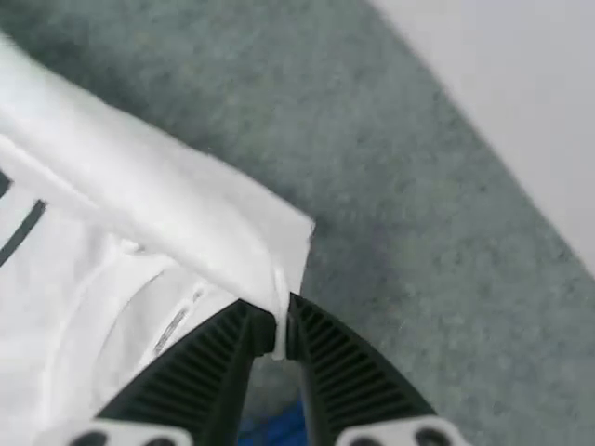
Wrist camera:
Input: What's the distance from my viewpoint to the spot at pixel 404,322?
Output: It's roughly 11.9 inches from the lens.
Input: Estimate the distance that separates the spot at pixel 404,322 and the spot at pixel 240,31.
Output: About 8.7 inches, straight-line.
Input: What depth would a depth sensor at the camera report for the spot at pixel 376,341?
Output: The spot at pixel 376,341 sits about 11.4 inches away.
